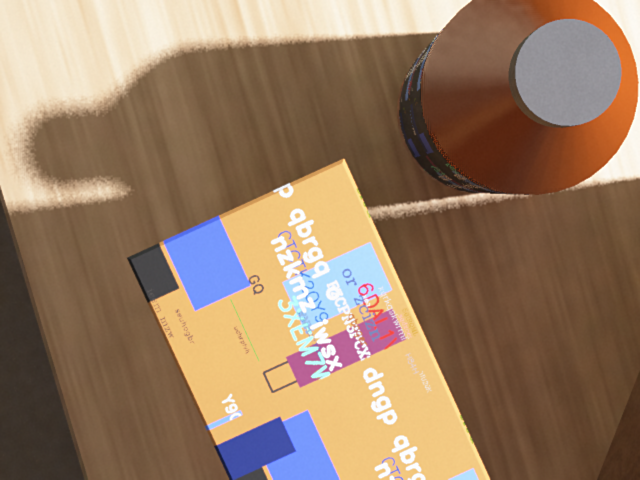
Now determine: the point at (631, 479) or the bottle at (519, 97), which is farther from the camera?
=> The point at (631, 479)
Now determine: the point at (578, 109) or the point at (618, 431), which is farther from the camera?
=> The point at (618, 431)
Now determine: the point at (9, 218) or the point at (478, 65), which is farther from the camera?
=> The point at (9, 218)
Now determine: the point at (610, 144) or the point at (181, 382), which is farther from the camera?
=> The point at (181, 382)
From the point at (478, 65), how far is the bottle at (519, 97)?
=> 37 millimeters
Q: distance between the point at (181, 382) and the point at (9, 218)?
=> 102 millimeters
